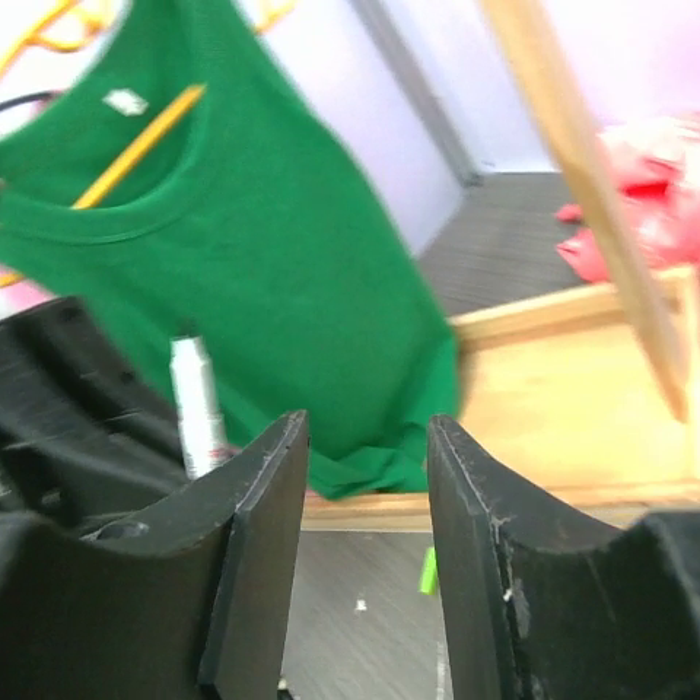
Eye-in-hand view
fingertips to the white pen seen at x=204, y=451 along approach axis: 1.7 centimetres.
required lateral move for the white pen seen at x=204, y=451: Left.
